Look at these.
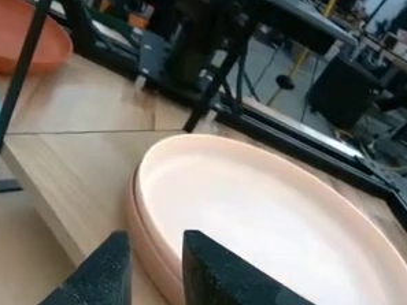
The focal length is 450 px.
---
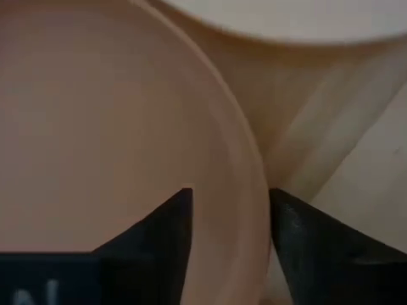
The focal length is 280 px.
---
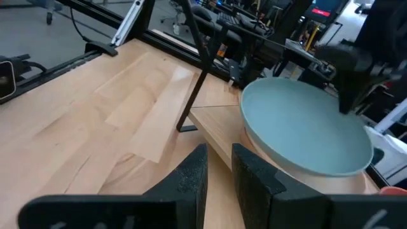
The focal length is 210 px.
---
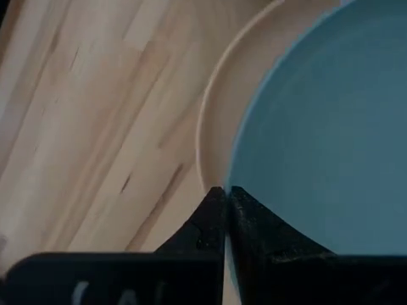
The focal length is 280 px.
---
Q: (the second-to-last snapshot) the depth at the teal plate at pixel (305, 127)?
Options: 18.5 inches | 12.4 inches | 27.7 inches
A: 12.4 inches
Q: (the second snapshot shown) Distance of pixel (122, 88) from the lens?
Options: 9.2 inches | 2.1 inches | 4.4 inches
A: 4.4 inches
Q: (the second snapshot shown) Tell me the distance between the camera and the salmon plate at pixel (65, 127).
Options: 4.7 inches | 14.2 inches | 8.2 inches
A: 4.7 inches
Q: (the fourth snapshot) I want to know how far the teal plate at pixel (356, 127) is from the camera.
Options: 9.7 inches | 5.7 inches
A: 5.7 inches
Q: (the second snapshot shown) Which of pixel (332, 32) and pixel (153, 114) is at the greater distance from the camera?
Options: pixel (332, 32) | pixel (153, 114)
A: pixel (153, 114)
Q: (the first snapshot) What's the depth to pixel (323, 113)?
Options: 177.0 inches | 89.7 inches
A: 177.0 inches
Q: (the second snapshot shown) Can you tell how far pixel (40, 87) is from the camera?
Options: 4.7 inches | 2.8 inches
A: 4.7 inches
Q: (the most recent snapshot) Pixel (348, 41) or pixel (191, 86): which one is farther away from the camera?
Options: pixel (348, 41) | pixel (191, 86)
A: pixel (191, 86)
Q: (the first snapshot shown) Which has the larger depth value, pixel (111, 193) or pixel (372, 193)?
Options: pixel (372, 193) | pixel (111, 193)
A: pixel (372, 193)
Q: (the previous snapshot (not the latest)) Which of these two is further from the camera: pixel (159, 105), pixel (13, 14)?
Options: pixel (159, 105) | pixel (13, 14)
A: pixel (13, 14)
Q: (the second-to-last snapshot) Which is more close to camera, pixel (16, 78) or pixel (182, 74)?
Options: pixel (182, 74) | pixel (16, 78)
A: pixel (16, 78)
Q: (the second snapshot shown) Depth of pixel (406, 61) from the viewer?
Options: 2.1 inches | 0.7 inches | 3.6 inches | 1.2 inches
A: 3.6 inches
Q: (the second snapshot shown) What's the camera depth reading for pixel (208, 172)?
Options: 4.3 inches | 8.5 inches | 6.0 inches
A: 4.3 inches
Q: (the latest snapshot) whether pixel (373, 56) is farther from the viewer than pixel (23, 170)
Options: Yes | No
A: No
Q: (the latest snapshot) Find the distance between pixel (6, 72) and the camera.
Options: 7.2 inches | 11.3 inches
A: 11.3 inches
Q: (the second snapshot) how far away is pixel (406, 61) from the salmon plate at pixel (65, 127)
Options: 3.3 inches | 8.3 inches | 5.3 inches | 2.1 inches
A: 5.3 inches
